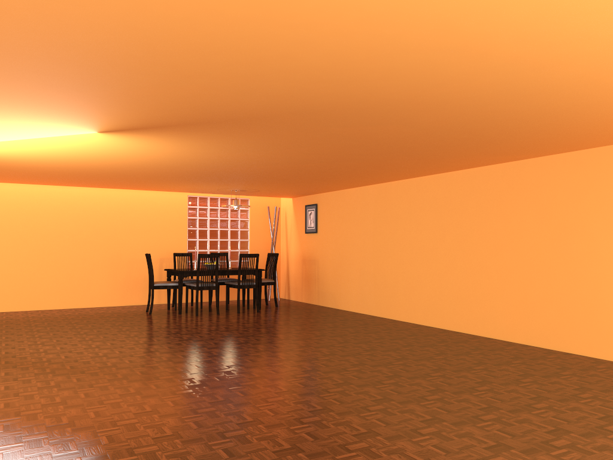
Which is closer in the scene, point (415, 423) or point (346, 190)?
point (415, 423)

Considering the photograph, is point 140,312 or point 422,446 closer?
point 422,446

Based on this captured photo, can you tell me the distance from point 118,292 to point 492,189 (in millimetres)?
5537

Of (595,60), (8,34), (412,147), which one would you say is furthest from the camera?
(412,147)

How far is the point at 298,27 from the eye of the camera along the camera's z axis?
6.50 feet

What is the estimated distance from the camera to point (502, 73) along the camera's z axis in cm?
250

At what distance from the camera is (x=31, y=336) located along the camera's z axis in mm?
5248

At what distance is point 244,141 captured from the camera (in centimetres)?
411

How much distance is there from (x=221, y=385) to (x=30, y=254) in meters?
5.19

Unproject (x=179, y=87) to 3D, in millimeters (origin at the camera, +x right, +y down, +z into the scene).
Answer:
(-655, -732, 2733)

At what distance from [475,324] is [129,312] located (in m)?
4.50

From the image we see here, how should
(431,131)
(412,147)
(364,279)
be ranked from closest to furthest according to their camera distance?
1. (431,131)
2. (412,147)
3. (364,279)

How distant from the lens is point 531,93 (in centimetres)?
282

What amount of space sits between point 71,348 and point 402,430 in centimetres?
327

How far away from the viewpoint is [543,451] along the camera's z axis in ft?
7.65

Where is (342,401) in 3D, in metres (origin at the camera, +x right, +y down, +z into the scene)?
(0.21, 1.00, 3.08)

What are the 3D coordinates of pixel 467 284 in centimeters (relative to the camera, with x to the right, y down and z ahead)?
(168, 57, 553)

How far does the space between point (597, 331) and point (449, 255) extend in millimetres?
1751

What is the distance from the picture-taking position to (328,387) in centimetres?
338

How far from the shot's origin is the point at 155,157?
4903 mm

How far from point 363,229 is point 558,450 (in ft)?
16.2

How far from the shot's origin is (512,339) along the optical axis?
5.02 meters

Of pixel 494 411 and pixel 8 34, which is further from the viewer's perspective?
pixel 494 411
